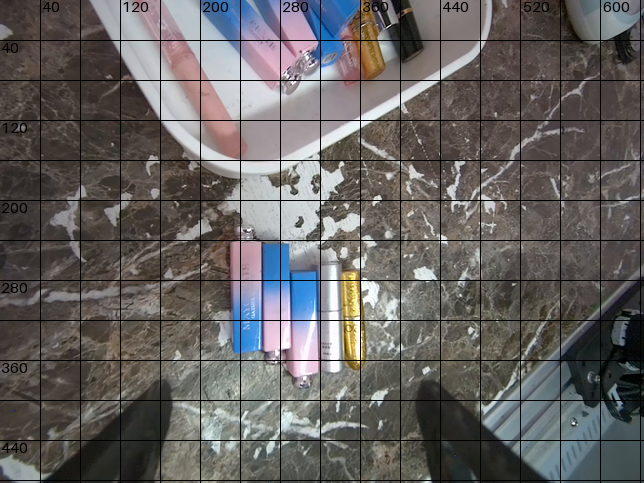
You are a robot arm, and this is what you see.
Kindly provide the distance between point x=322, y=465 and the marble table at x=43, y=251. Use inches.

9.6

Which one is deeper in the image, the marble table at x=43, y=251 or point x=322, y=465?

point x=322, y=465

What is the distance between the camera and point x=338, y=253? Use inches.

8.9

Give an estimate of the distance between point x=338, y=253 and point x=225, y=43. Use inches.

6.7

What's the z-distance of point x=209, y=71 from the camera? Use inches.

7.2

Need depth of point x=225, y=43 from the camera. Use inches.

7.4

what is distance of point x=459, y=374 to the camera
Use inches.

11.1

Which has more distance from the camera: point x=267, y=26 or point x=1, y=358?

point x=267, y=26

